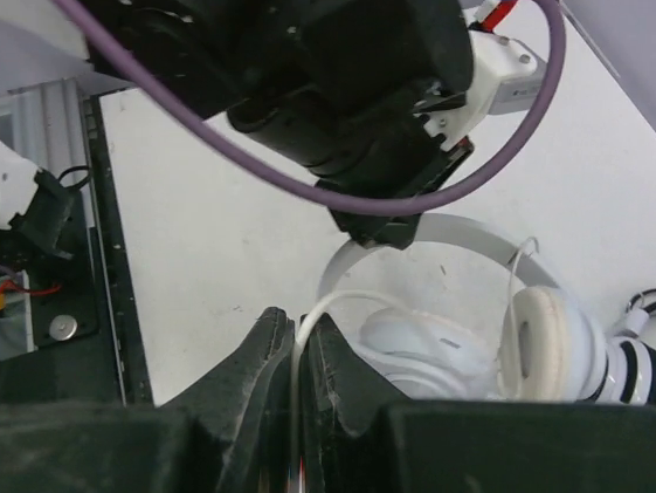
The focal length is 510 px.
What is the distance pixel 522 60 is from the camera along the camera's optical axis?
28.9 centimetres

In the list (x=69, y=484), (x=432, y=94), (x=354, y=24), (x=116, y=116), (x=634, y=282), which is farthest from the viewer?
(x=116, y=116)

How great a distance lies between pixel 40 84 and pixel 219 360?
487 millimetres

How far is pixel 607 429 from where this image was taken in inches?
1.33

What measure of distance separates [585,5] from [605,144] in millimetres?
243

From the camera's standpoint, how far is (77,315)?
545 mm

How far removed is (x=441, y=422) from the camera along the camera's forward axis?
0.110 ft

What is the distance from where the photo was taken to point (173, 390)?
0.52m

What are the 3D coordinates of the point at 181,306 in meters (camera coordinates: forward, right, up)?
(0.565, -0.165, -0.067)

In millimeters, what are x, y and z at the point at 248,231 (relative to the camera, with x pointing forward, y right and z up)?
(611, -97, 18)

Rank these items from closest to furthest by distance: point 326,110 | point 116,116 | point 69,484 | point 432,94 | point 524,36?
point 69,484 < point 432,94 < point 326,110 < point 116,116 < point 524,36

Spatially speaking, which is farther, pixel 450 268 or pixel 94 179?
pixel 94 179

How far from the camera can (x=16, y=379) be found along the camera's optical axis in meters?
0.52

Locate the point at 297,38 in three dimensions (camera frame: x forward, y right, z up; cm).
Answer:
(21.3, -1.3, 8.7)

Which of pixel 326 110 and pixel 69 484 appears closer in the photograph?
pixel 69 484

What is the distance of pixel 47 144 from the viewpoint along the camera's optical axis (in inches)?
25.93

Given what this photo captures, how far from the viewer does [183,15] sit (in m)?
0.20

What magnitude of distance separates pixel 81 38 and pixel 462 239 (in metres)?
0.33

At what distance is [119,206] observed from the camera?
2.044 ft

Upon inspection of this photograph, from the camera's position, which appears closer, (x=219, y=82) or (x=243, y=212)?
(x=219, y=82)

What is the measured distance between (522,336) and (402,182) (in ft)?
0.48

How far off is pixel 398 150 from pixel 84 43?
16.9cm

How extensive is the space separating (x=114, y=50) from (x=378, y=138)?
14.0cm
